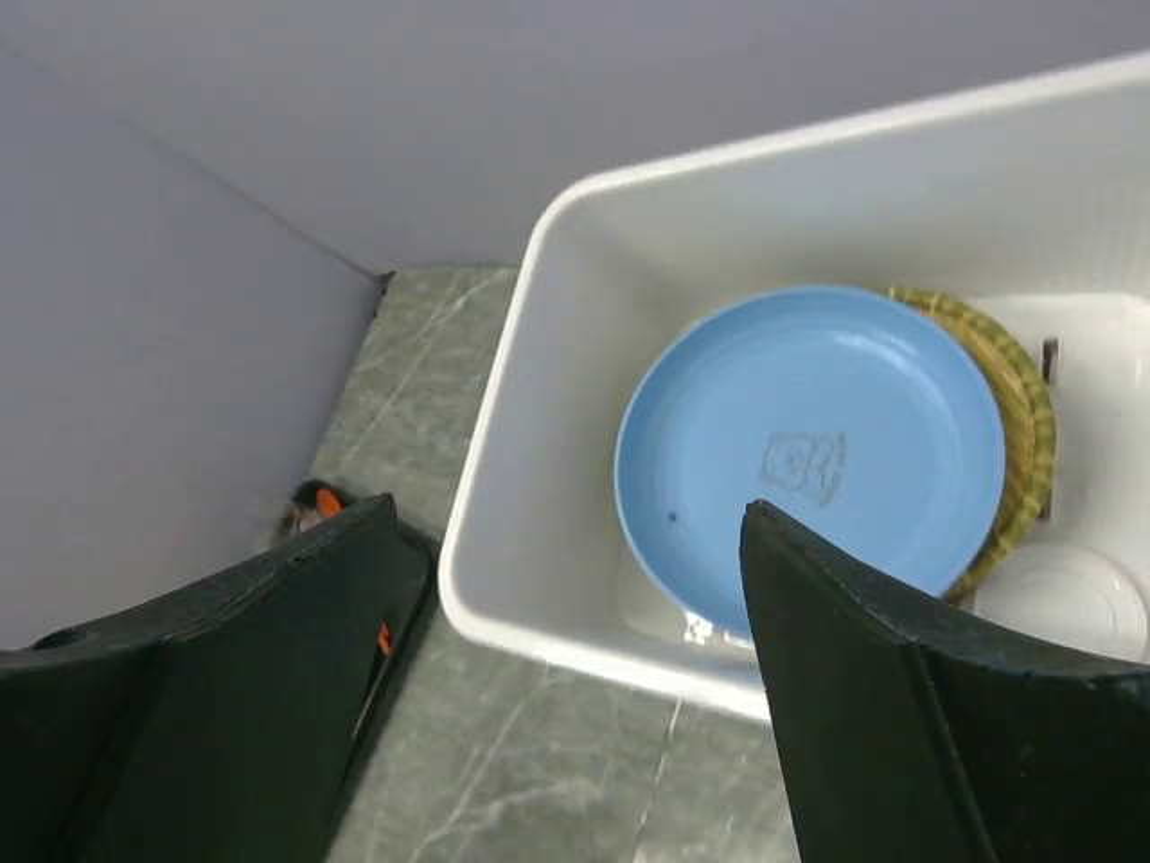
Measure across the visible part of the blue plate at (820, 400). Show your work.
True size: about 20.0 cm
Edge pixels: (617, 494), (998, 413)
Size in the image = sqrt((998 - 617)^2 + (494 - 413)^2) = 390 px
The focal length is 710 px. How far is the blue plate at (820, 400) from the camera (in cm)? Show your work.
Depth = focal length * true size / size in the image = 710 * 20.0 / 390 = 36.4 cm
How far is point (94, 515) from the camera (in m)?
0.66
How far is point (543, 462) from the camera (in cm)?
43.7
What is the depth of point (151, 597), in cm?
70.3
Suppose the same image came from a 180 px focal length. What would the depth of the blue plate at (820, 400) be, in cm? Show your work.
Depth = focal length * true size / size in the image = 180 * 20.0 / 390 = 9.2 cm
